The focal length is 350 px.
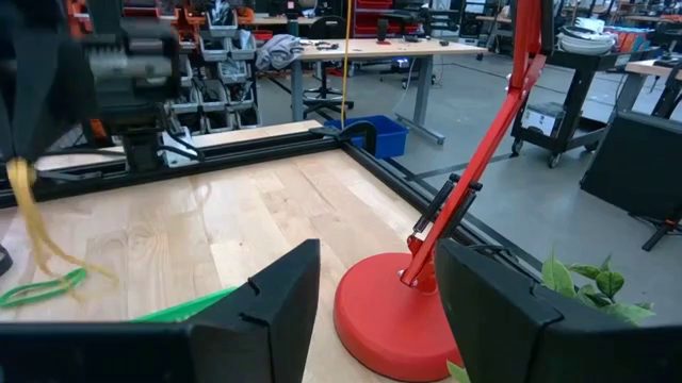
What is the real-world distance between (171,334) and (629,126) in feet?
8.840

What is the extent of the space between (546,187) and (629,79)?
2.771 ft

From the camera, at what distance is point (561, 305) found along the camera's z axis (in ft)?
0.207

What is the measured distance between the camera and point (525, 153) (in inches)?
109.81

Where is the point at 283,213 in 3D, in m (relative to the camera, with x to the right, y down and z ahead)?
(-0.087, 0.031, 0.514)

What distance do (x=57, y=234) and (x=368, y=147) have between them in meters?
0.548

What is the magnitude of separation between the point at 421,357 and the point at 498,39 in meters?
6.696

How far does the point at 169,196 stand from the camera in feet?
1.765

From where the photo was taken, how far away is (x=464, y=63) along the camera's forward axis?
568.8 cm

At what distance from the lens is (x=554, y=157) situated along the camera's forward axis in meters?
2.568

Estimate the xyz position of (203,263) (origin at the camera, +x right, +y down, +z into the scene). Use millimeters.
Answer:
(-168, 86, 414)

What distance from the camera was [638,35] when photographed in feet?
7.654

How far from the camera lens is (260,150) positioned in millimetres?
660

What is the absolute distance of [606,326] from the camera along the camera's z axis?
5.6 cm

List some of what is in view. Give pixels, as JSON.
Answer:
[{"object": "thin tan rubber band", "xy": [30, 230]}]

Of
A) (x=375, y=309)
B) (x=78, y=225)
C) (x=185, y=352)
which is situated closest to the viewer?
(x=185, y=352)

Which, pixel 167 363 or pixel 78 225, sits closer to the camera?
pixel 167 363

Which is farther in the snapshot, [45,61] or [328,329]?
[328,329]
